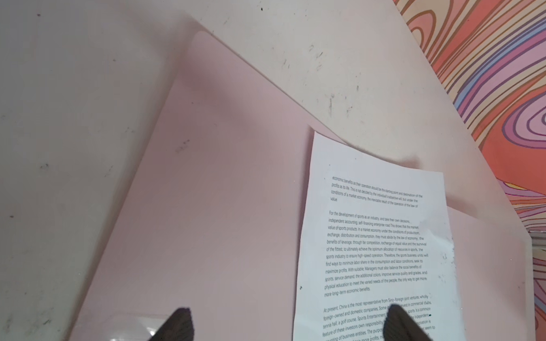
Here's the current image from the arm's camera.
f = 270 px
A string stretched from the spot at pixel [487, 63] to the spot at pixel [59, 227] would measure 55.3 centimetres.
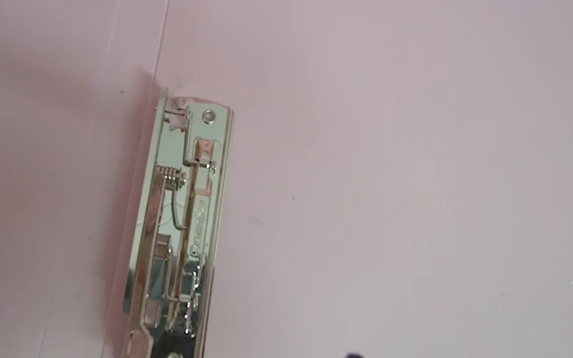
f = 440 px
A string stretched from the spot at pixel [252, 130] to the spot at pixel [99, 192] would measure 7.9 centimetres.
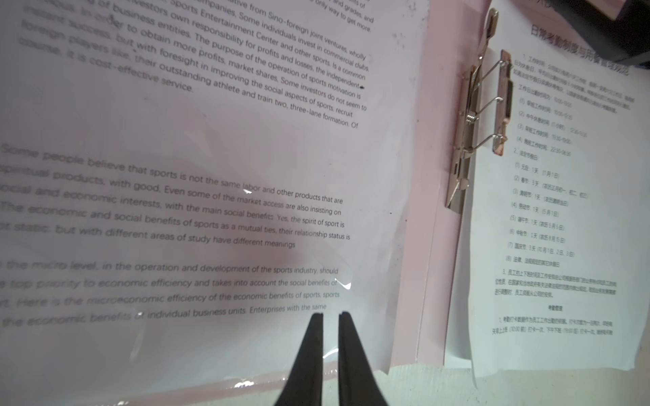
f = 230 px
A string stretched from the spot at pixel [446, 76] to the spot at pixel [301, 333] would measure 18.5 centimetres.
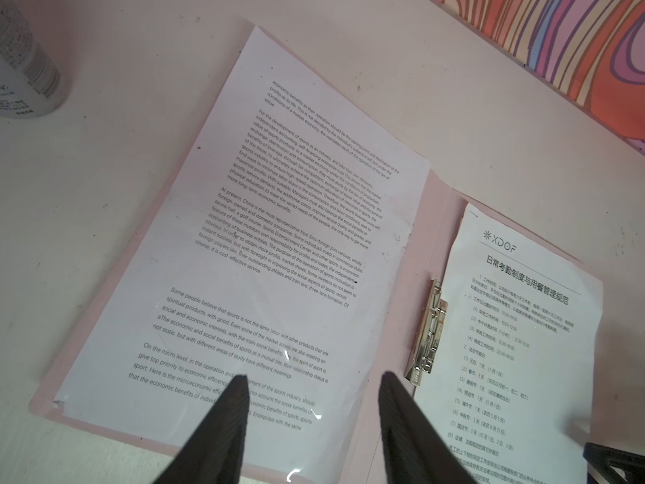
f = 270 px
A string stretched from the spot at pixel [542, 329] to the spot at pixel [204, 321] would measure 38.9 centimetres.
